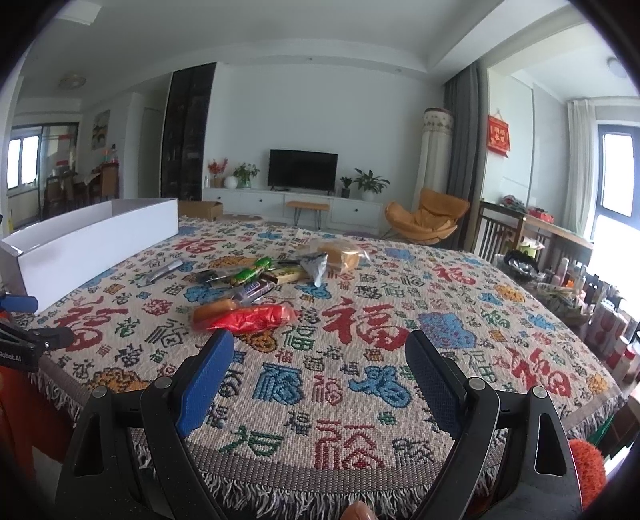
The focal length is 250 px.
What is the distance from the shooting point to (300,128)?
111.07 inches

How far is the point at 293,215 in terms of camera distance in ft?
9.861

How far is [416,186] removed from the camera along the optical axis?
2.773 meters

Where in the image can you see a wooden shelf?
[520,228]

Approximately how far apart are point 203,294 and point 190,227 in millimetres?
442

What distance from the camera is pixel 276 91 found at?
104.76 inches

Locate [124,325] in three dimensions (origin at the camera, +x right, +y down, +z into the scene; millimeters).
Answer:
(-252, 78, 245)

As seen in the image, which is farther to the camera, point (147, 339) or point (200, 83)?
point (200, 83)

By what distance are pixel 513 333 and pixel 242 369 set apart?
41.6 cm

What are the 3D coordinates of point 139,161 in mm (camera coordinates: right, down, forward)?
(-3274, -1919, 3399)

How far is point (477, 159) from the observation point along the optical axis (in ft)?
6.682

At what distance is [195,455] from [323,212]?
2.931 m

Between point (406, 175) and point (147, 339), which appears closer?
point (147, 339)

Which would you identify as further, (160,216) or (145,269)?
(160,216)

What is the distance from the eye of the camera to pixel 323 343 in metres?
0.283

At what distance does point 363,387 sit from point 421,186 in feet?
9.703

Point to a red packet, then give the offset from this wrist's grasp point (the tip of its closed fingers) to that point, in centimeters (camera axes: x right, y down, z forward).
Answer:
[244, 320], offset (-8.4, 2.6, 13.9)

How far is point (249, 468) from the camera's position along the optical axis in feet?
0.422

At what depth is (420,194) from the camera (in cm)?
261.6

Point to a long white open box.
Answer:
(80, 244)
